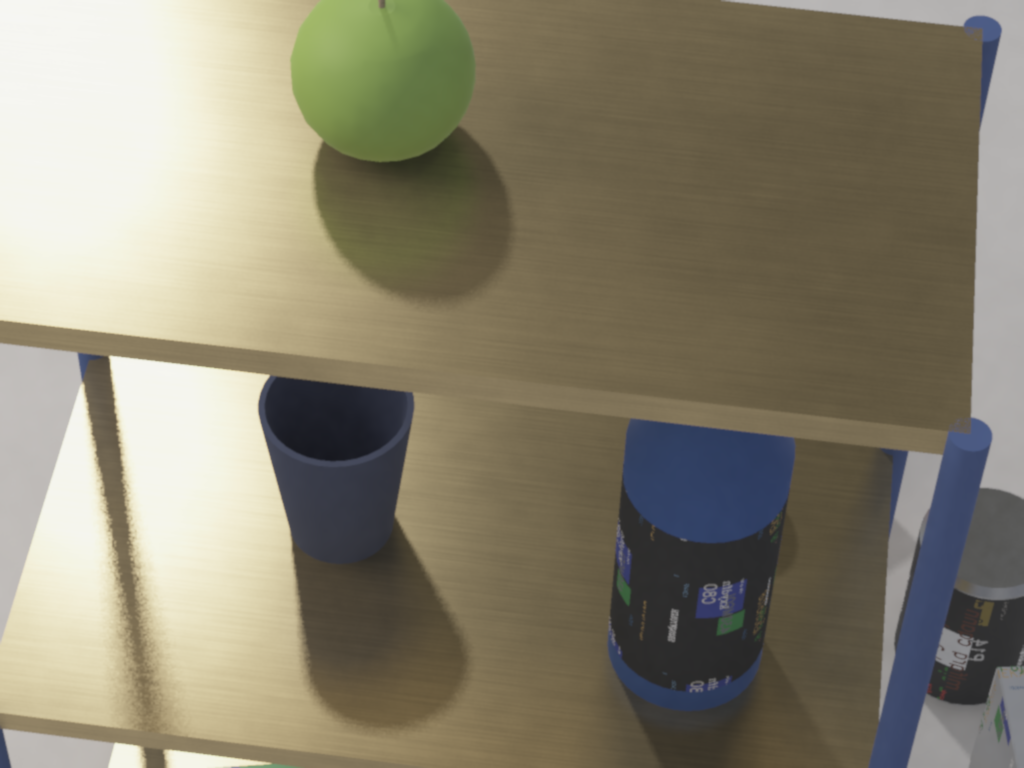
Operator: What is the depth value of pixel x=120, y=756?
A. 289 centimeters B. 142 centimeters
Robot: B. 142 centimeters
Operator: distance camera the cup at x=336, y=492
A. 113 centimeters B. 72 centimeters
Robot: A. 113 centimeters
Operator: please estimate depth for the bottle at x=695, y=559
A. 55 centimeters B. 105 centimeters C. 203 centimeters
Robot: B. 105 centimeters
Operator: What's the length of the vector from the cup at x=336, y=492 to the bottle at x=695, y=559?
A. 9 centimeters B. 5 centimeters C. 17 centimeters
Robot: C. 17 centimeters
